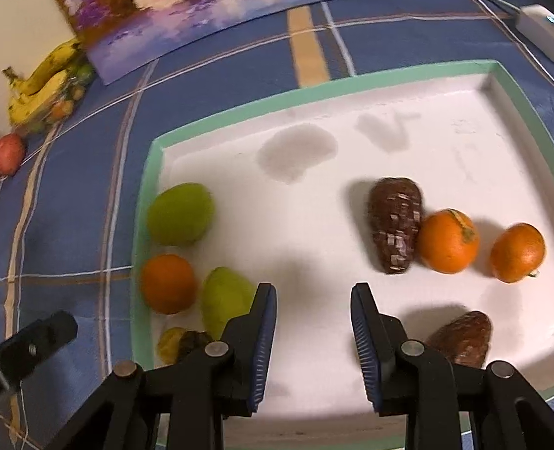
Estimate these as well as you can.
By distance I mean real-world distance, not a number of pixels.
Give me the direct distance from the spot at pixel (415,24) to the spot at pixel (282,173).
approx. 21.7 centimeters

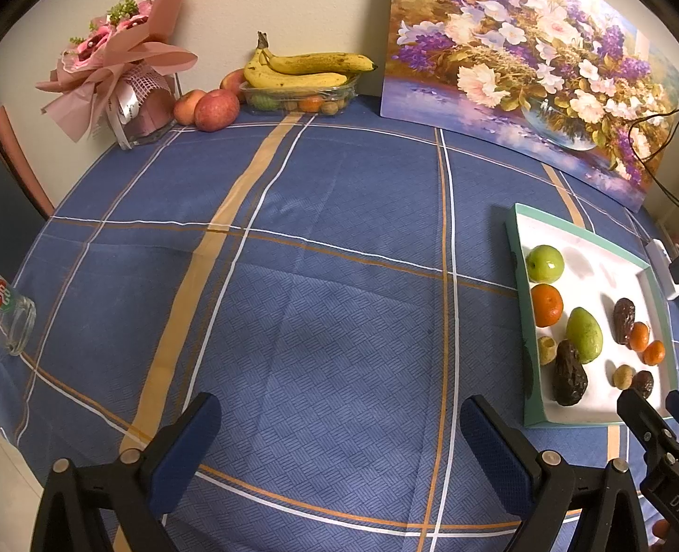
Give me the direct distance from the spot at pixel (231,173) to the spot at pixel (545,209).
approx. 40.6 centimeters

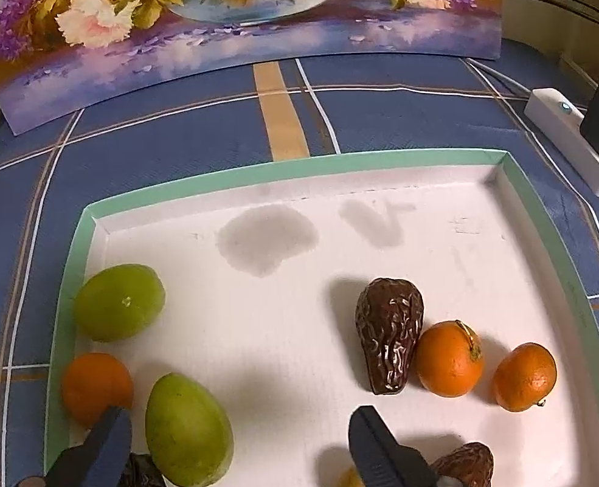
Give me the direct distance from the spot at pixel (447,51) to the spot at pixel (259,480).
approx. 44.1 centimeters

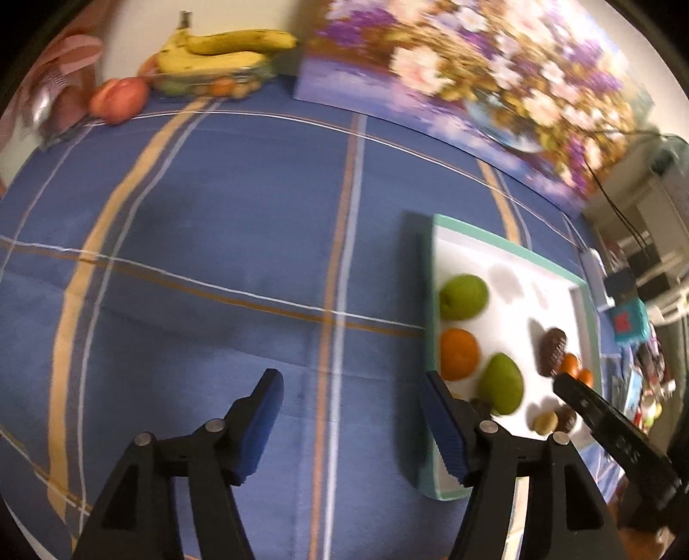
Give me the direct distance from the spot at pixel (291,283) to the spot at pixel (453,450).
approx. 15.4 centimeters

